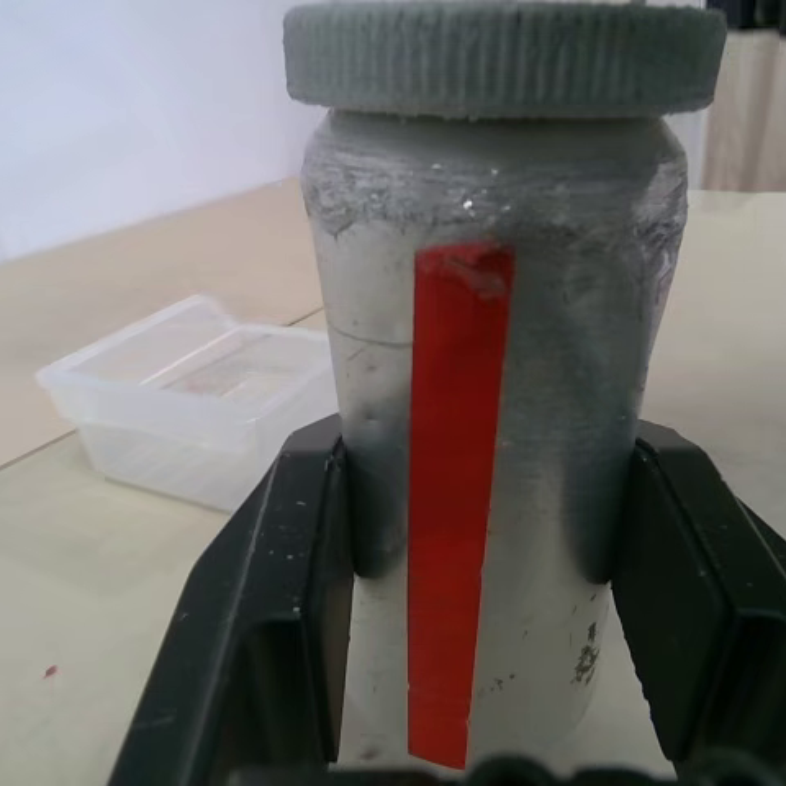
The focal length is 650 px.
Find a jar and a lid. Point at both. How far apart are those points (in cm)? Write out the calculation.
Jar: at (487, 475), depth ~ 6.9 cm
Lid: at (503, 58), depth ~ 5.5 cm
Gap across the image ~ 3.8 cm
Depth gap = 6.9 - 5.5 = 1.4 cm
Straight-line distance = sqrt(gap across the image**2 + depth gap**2) = sqrt(3.8**2 + 1.4**2) = 4.0 cm
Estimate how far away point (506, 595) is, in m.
0.079
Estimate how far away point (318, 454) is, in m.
0.081
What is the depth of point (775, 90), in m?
0.823
